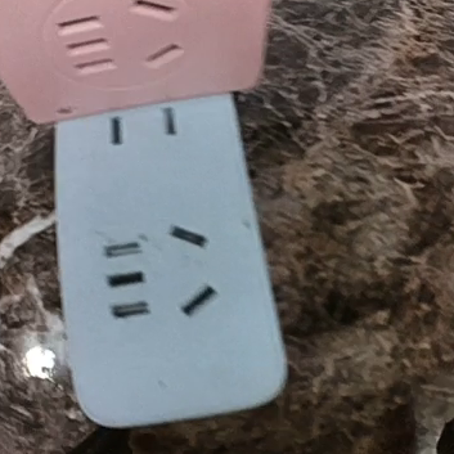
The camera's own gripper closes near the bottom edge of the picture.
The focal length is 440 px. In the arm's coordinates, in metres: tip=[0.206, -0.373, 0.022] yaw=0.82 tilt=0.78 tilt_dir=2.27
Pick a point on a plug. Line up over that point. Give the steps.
Plug: at (172, 328)
Going straight down, the gripper lands at: (285, 440)
Gap right in the picture ≈ -0.026 m
Gap up in the picture ≈ 0.026 m
Picture right, in the arm's axes = (cos(yaw), sin(yaw)) = (cos(0.82), sin(0.82)) = (0.682, 0.731)
Picture up, in the arm's axes = (-sin(yaw), cos(yaw)) = (-0.731, 0.682)
Move = gap right · picture right + gap up · picture up = -0.026 · (0.682, 0.731) + 0.026 · (-0.731, 0.682) = (-0.037, -0.001) m
Goal = tip + move = (0.206, -0.373) + (-0.037, -0.001) = (0.169, -0.374) m
Length of the move = √((-0.037)² + (-0.001)²) = 0.037 m
Already lined up (within 0.02 m)? 0.037 ≥ 0.02, so no
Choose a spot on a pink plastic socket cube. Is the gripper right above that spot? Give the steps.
Pink plastic socket cube: at (102, 7)
Going straight down, the gripper lands at: (285, 440)
Gap right in the picture ≈ -0.039 m
Gap up in the picture ≈ 0.076 m
Picture right, in the arm's axes = (cos(yaw), sin(yaw)) = (cos(0.82), sin(0.82)) = (0.682, 0.731)
Picture up, in the arm's axes = (-sin(yaw), cos(yaw)) = (-0.731, 0.682)
Move = gap right · picture right + gap up · picture up = -0.039 · (0.682, 0.731) + 0.076 · (-0.731, 0.682) = (-0.082, 0.023) m
Goal = tip + move = (0.206, -0.373) + (-0.082, 0.023) = (0.124, -0.350) m
Length of the move = √((-0.082)² + 0.023²) = 0.085 m
Lined up (within 0.02 m)? 0.085 ≥ 0.02, so no
